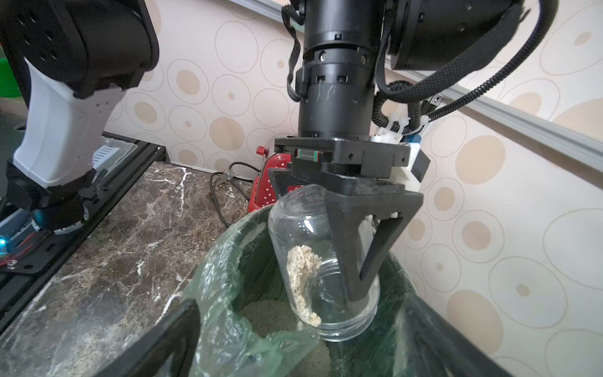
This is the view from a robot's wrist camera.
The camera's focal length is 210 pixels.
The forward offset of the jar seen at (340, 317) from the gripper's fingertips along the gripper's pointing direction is 4 centimeters.
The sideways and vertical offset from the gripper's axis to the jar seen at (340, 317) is 3 centimeters right and 7 centimeters down.
